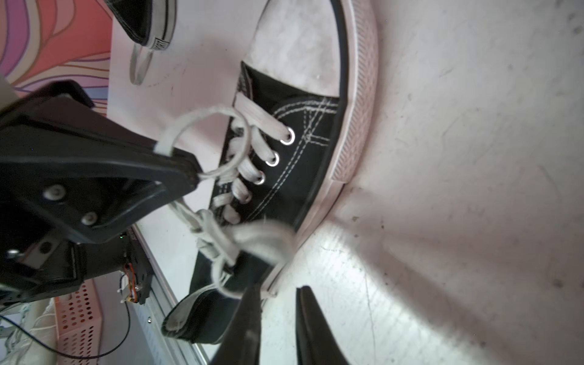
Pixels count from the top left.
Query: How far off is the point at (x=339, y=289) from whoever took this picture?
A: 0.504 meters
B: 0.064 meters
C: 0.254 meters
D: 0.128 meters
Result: D: 0.128 meters
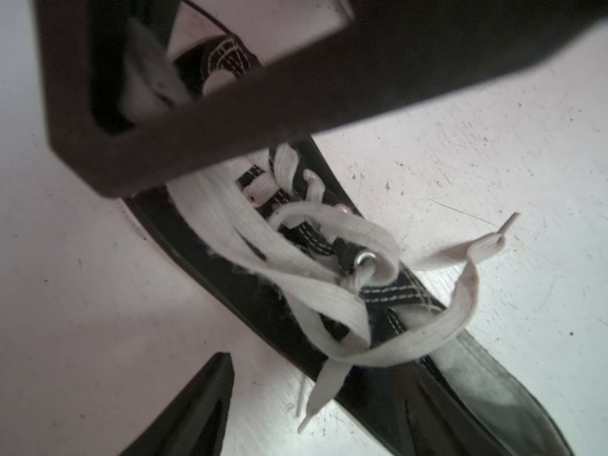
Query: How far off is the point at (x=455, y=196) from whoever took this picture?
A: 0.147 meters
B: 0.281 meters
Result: A: 0.147 meters
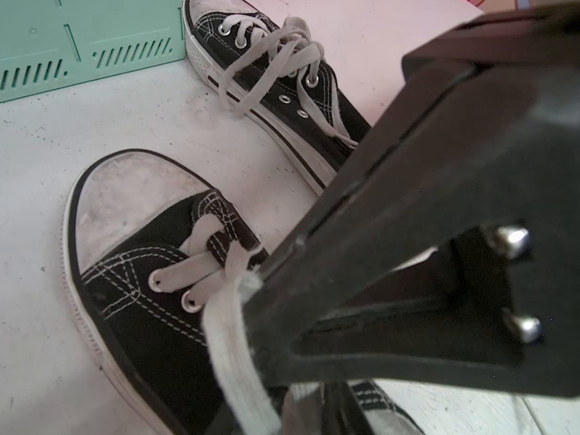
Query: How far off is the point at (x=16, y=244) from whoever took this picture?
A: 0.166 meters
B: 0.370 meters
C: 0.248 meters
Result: A: 0.166 meters
